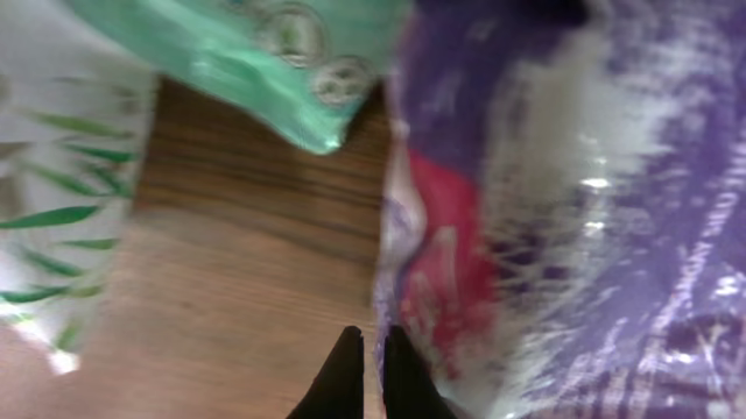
how to center the jaws on the small green packet at (195,36)? left or right, up or down, how much
A rough figure will do.
Answer: Left by 4 centimetres, up by 7 centimetres
Please report the distance between the lens and the small green packet at (195,36). A rough figure will do.
Answer: ~8 centimetres
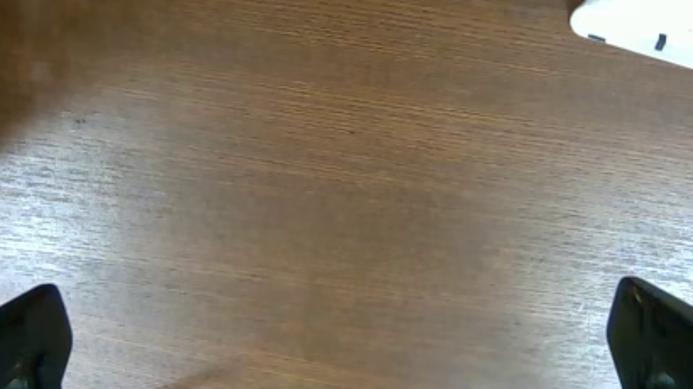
how to center the jaws on the white Pantene sachet? left or right, up or down, how much
A rough figure will do.
Answer: Right by 13 centimetres, up by 2 centimetres
Please report the distance between the lens and the white Pantene sachet. A rough figure will do.
Answer: ~20 centimetres
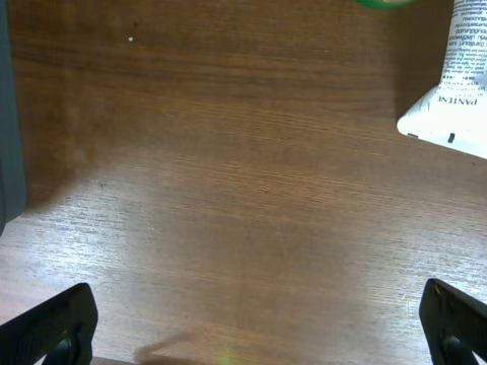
how to center the jaws on the white tube? left or right, up or down, how much
A rough figure will do.
Answer: Right by 13 centimetres, up by 2 centimetres
Please report the distance between the lens and the white tube. A rough figure will do.
Answer: ~20 centimetres
